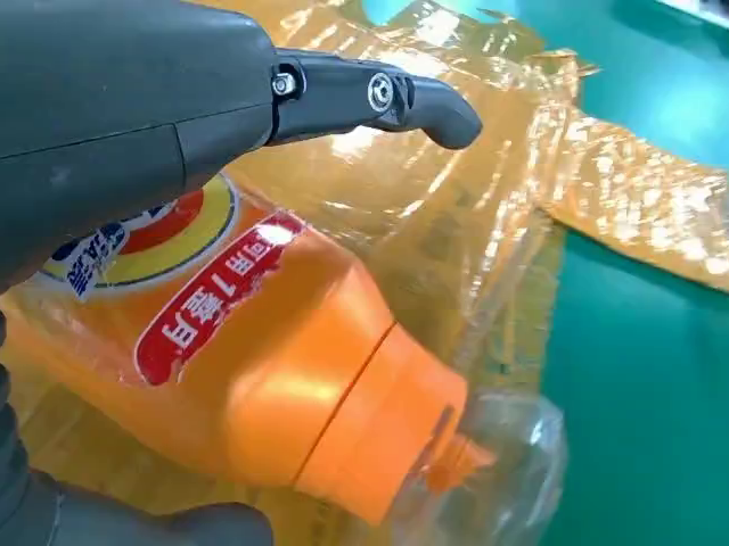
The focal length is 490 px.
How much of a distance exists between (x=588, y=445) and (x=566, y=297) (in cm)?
6.7

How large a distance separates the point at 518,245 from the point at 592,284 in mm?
41

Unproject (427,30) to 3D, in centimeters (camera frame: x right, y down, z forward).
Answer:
(4.1, -15.9, 32.1)

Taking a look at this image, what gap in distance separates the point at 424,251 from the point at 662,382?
0.388ft

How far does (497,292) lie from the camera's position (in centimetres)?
21.7

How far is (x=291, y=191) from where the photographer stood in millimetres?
220

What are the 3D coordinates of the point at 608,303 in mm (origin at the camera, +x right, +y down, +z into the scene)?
(114, 14, 234)

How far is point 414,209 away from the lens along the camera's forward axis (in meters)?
0.23

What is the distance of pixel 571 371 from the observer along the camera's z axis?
0.21m

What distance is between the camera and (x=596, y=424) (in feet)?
0.65

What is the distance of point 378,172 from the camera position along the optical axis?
23.8cm

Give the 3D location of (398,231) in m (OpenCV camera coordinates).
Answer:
(0.015, -0.019, 0.223)

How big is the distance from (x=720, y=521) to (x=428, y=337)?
12.9cm

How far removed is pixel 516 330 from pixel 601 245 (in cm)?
8.2

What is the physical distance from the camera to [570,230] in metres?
0.25

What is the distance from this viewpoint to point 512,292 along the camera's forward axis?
219mm

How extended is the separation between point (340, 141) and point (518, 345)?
127 millimetres

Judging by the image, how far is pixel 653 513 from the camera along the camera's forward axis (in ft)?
0.60
